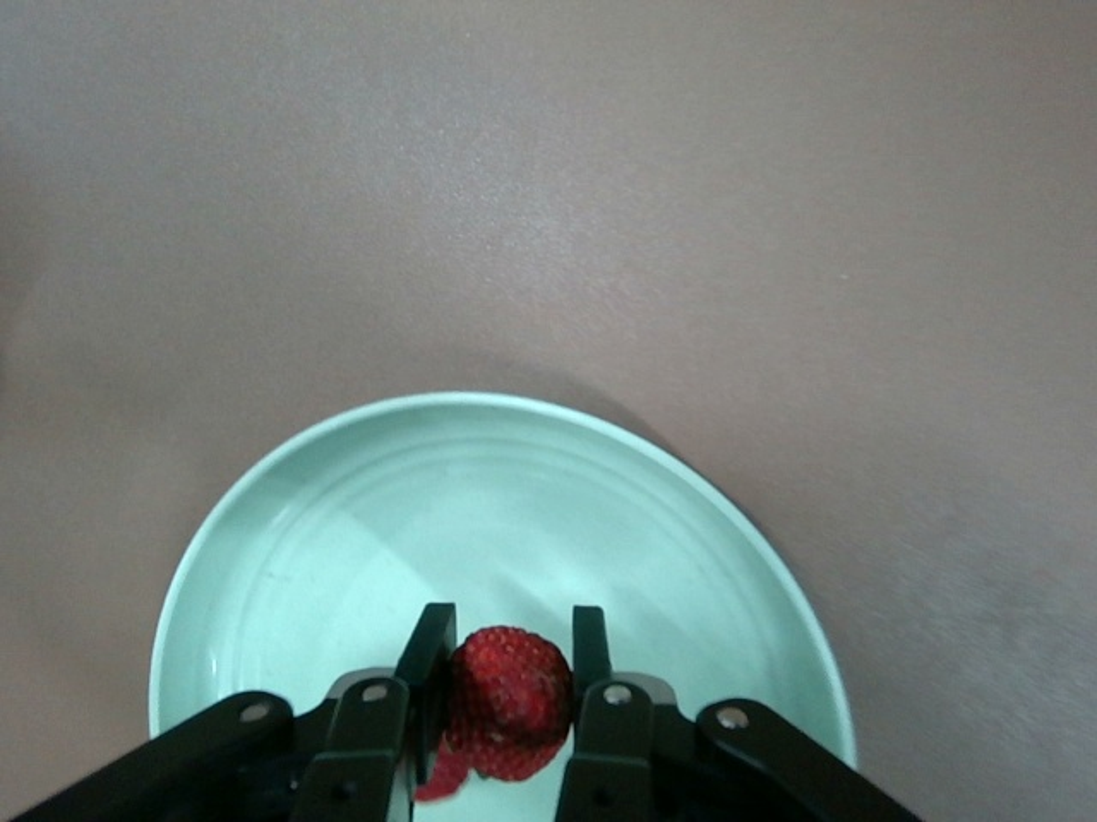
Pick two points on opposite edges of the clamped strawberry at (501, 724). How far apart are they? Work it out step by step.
Physical size: about 3.1 cm
Opposite edges: (488, 777), (526, 630)
Apparent size = sqrt((526 - 488)^2 + (777 - 630)^2) = 152 px
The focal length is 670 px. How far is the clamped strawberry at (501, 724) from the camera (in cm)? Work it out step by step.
Distance from the camera = focal length * physical size / apparent size = 670 * 3.1 / 152 = 13.7 cm
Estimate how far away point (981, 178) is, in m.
0.173
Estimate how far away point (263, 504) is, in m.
0.192
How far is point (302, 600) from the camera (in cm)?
20.6
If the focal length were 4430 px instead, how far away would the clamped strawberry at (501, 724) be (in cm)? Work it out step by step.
Distance from the camera = focal length * physical size / apparent size = 4430 * 3.1 / 152 = 90.3 cm
